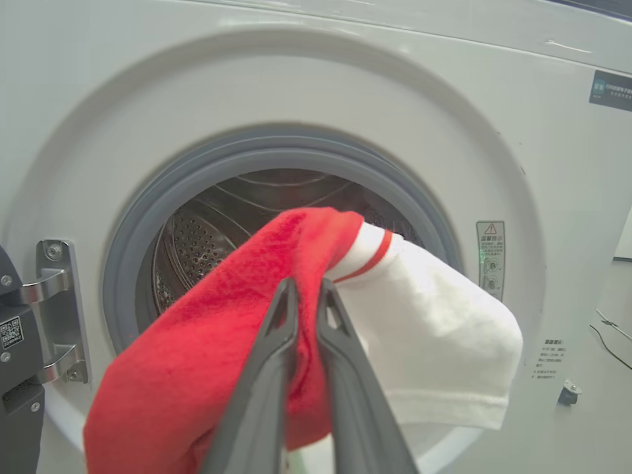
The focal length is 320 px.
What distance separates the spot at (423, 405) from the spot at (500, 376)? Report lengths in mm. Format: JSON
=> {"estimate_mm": 32}
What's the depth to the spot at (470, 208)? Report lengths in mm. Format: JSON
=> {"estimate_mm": 267}
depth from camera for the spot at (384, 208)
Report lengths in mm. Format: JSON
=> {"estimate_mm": 278}
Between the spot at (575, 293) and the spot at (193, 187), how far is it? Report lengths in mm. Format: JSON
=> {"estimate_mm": 333}
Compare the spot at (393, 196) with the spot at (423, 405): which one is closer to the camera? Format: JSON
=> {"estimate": "spot at (423, 405)"}
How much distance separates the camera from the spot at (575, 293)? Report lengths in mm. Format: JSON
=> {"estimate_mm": 284}
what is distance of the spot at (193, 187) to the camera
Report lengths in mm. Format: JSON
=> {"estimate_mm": 240}
